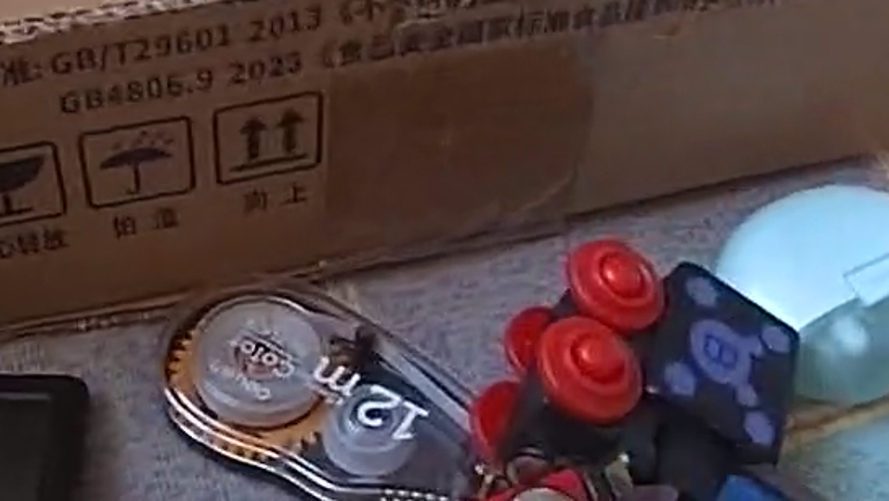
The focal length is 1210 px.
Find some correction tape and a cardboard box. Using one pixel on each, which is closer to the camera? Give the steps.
Correction tape: at (277, 376), depth ≈ 22.5 cm
Cardboard box: at (25, 98), depth ≈ 19.8 cm
Depths: 19.8 < 22.5
Closer to the camera: cardboard box
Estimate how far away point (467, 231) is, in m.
0.256
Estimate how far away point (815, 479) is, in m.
0.224
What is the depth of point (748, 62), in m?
0.243
